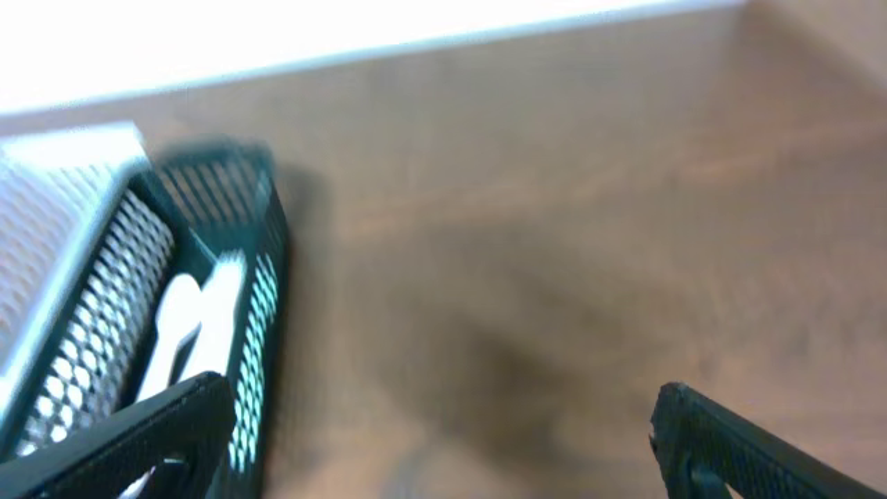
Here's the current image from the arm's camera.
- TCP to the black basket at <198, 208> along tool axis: 30.9 centimetres
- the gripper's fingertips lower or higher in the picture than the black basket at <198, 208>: lower
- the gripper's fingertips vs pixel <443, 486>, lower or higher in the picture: higher
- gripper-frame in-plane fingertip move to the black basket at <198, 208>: left by 22.0 centimetres, then down by 6.5 centimetres
